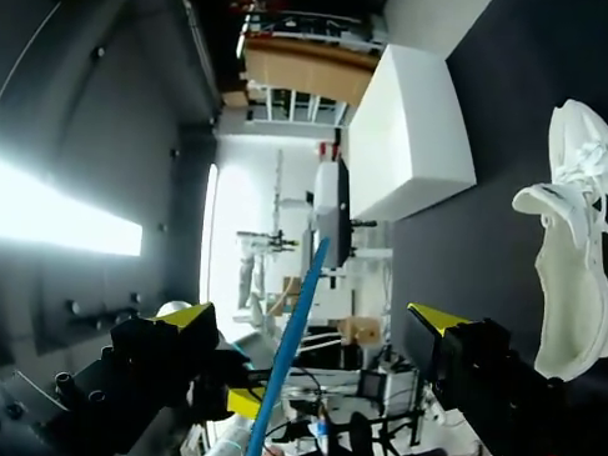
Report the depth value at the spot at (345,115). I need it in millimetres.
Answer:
4587 millimetres
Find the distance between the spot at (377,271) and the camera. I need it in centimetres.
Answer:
289.9 centimetres
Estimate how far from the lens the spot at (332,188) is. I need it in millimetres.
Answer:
1683 millimetres
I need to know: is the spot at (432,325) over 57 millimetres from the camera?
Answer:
yes
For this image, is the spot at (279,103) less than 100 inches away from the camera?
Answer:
no
